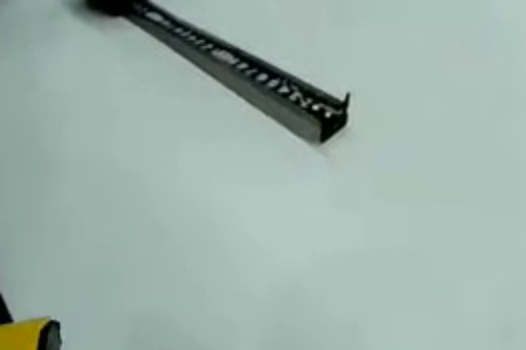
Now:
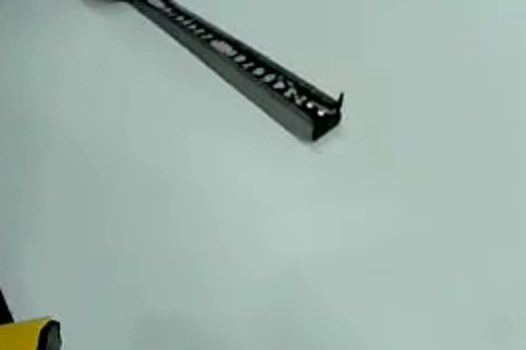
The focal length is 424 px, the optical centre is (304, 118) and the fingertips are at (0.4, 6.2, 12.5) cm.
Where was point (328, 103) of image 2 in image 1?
[335, 104]
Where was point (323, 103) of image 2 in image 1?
[329, 104]
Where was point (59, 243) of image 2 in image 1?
[63, 251]
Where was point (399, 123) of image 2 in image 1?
[403, 122]
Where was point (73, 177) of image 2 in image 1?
[76, 186]
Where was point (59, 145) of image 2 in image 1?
[60, 156]
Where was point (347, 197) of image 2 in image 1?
[357, 196]
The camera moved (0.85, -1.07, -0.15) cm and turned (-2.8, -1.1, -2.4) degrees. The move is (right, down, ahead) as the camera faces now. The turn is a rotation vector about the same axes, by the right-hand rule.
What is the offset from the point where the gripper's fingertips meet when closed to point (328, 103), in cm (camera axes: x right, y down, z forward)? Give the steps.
In image 1: (335, 104)
Lens distortion: small
Without the rotation = (335, 104) rotated by (2.8, 1.1, 2.4) degrees = (344, 85)
Parallax in y = 85 - 103 = -18 px
Pixels from centre = 85 - 118 = -33 px
Depth = (focal length · move down - pixels from centre · move ahead) / parallax = (424 · (-1.07) - (-33) · (-0.15)) / (-18) = (-453.68 - 4.95) / (-18) = -458.63 / (-18) = 25.5 cm
Right of the camera = (x - centre x) · depth / focal length = (328 - 304) · 25.5 / 424 = 1.4 cm
Down from the camera = (y - centre y) · depth / focal length = (103 - 118) · 25.5 / 424 = -0.9 cm
Offset = (right, down, depth) - fingertips = (1.4, -0.9, 25.5) - (0.4, 6.2, 12.5) = (1.0, -7.1, 13.0) cm
Would closing now pinch that exact spot? no
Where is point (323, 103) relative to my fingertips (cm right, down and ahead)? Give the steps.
In image 1: (329, 104)
Lens distortion: small
Without the rotation = (329, 104) rotated by (2.8, 1.1, 2.4) degrees = (338, 84)
Parallax in y = 84 - 103 = -19 px
Pixels from centre = 84 - 118 = -34 px
Depth = (focal length · move down - pixels from centre · move ahead) / parallax = (424 · (-1.07) - (-34) · (-0.15)) / (-19) = (-453.68 - 5.1) / (-19) = -458.78 / (-19) = 24.1 cm
Right of the camera = (x - centre x) · depth / focal length = (323 - 304) · 24.1 / 424 = 1.1 cm
Down from the camera = (y - centre y) · depth / focal length = (103 - 118) · 24.1 / 424 = -0.9 cm
Offset = (right, down, depth) - fingertips = (1.1, -0.9, 24.1) - (0.4, 6.2, 12.5) = (0.7, -7.1, 11.6) cm
Would closing now pinch that exact spot? no
